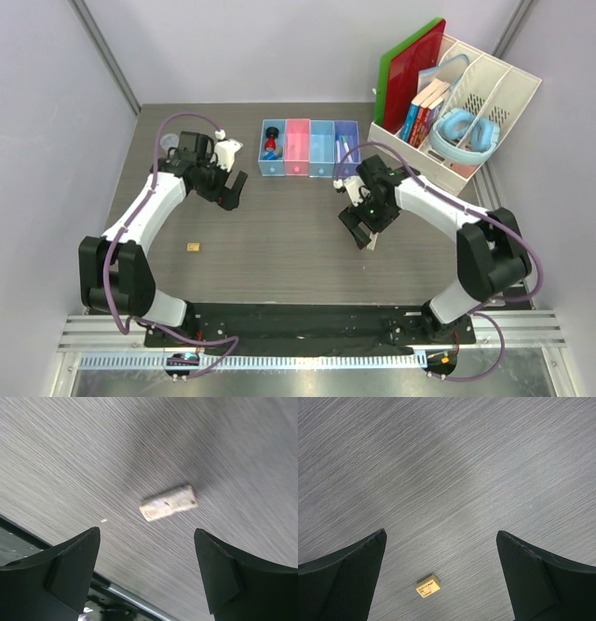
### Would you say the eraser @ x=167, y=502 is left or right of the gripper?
right

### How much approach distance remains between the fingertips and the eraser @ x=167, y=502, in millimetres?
35

